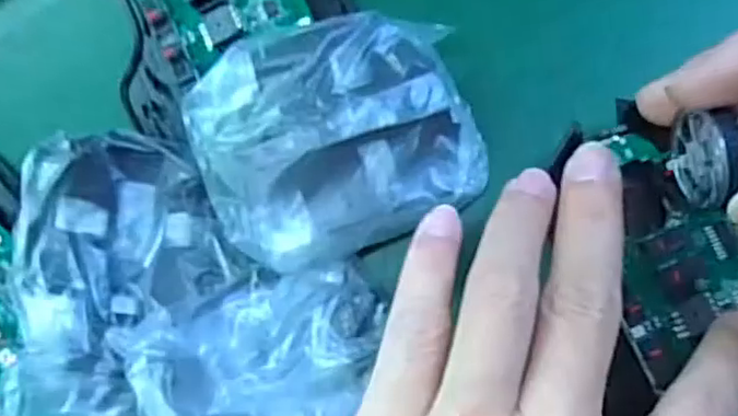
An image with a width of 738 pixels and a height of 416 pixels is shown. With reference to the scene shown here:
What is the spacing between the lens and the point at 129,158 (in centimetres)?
20.7

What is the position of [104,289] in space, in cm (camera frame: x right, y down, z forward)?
(-7.2, 2.3, 20.3)

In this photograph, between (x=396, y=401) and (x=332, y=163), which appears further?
(x=332, y=163)

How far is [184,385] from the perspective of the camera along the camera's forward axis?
179mm

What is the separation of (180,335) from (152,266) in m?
0.027

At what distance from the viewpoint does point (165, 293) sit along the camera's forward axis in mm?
206

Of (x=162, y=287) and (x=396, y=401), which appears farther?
(x=162, y=287)

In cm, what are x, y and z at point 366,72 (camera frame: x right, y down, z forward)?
(0.0, -3.6, 19.6)

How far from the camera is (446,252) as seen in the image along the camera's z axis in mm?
176

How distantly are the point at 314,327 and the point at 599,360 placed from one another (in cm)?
8.2

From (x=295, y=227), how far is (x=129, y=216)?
5.4 centimetres

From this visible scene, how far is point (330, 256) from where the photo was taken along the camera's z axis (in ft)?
0.668

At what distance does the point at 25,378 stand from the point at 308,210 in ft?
0.266

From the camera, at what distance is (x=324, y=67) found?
194 millimetres

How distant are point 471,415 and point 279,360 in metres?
0.068

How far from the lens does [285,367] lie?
0.195 meters

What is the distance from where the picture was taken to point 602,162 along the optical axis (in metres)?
0.183

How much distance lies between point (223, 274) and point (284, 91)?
5.7 cm

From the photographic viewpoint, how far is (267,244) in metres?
0.192

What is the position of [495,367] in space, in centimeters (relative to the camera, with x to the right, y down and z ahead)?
(2.7, 3.3, 14.8)
